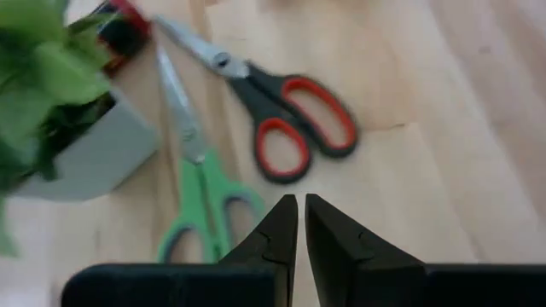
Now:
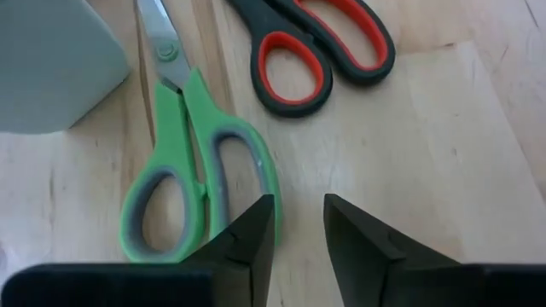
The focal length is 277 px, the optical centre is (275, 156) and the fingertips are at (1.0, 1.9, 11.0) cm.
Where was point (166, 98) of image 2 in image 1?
[187, 169]
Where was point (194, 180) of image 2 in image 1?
[209, 234]
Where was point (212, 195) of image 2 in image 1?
[222, 246]
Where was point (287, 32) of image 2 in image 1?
[280, 118]
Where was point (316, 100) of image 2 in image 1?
[301, 171]
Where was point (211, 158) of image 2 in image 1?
[221, 217]
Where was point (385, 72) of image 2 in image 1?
[352, 149]
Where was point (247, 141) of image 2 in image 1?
[249, 203]
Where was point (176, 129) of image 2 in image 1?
[194, 193]
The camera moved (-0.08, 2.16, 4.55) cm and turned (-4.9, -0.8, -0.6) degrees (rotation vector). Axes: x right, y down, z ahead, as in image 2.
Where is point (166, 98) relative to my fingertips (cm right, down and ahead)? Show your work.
Match in image 1: (187, 169)
Lens distortion: small
With the camera's turn undone = (187, 169) rotated by (4.9, 0.8, 0.6) degrees = (191, 144)
Parallax in y = 144 - 98 = 46 px
Pixels from centre = 144 - 156 = -12 px
Depth = (focal length * move down - pixels from centre * move ahead) / parallax = (277 * 2.16 - (-12) * 4.55) / 46 = (598.32 - (-54.6)) / 46 = 652.92 / 46 = 14.2 cm
Right of the camera = (x - centre x) * depth / focal length = (166 - 275) * 14.2 / 277 = -5.6 cm
Down from the camera = (y - centre y) * depth / focal length = (98 - 156) * 14.2 / 277 = -3.0 cm
Offset = (right, down, depth) - fingertips = (-5.6, -3.0, 14.2) - (1.0, 1.9, 11.0) = (-6.6, -4.9, 3.2) cm
If I closed now, would that point be between the fingertips? no
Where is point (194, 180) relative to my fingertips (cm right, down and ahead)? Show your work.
Match in image 1: (209, 234)
Lens distortion: small
With the camera's turn undone = (209, 234) rotated by (4.9, 0.8, 0.6) degrees = (214, 208)
Parallax in y = 208 - 180 = 28 px
Pixels from centre = 208 - 156 = 52 px
Depth = (focal length * move down - pixels from centre * move ahead) / parallax = (277 * 2.16 - 52 * 4.55) / 28 = (598.32 - 236.6) / 28 = 361.72 / 28 = 12.9 cm
Right of the camera = (x - centre x) * depth / focal length = (194 - 275) * 12.9 / 277 = -3.8 cm
Down from the camera = (y - centre y) * depth / focal length = (180 - 156) * 12.9 / 277 = 1.1 cm
Offset = (right, down, depth) - fingertips = (-3.8, 1.1, 12.9) - (1.0, 1.9, 11.0) = (-4.8, -0.8, 1.9) cm
If I closed now, would that point be between the fingertips? no
